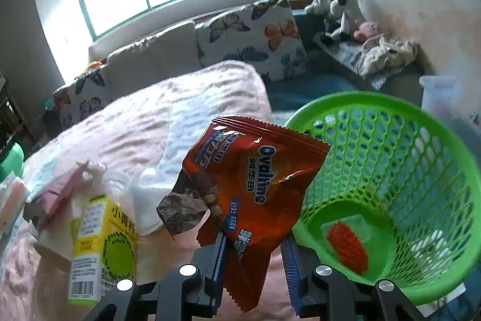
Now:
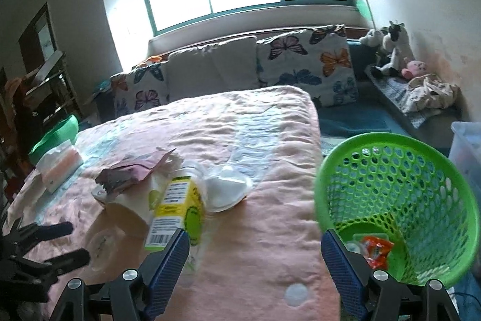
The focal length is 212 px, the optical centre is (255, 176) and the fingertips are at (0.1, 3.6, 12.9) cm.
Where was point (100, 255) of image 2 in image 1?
[44, 307]
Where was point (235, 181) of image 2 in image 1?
[160, 187]
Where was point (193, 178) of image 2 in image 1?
[112, 195]
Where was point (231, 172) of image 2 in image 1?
[154, 176]
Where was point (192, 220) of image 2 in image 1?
[117, 253]
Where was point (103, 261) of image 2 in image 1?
[45, 315]
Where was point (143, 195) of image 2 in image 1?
[66, 227]
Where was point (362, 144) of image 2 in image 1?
[322, 111]
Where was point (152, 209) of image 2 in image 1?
[76, 244]
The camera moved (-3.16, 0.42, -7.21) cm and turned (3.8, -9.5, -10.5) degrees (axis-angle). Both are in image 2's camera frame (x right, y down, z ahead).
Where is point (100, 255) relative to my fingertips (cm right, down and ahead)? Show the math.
Same point in image 1: (44, 307)
Lens distortion: too large to triangulate
Depth by eye ≈ 20.4 cm
Right of the camera ≈ -19.9 cm
Down from the camera ≈ 10.2 cm
Offset = (right, down, depth) − fingertips = (-19.9, 10.2, 20.4) − (0.1, 3.6, 12.9) = (-20.0, 6.6, 7.5) cm
Would the fingertips close on that exact spot? no
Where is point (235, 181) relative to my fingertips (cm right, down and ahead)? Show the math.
Same point in image 1: (160, 187)
Lens distortion: too large to triangulate
Depth by eye ≈ 26.5 cm
Right of the camera = (x − centre x) × depth ÷ focal length = (235 − 255) × 26.5 ÷ 212 = -2.5 cm
Down from the camera = (y − centre y) × depth ÷ focal length = (181 − 176) × 26.5 ÷ 212 = 0.6 cm
Offset = (right, down, depth) − fingertips = (-2.5, 0.6, 26.5) − (0.1, 3.6, 12.9) = (-2.6, -3.0, 13.6) cm
Would the fingertips close on that exact spot? no
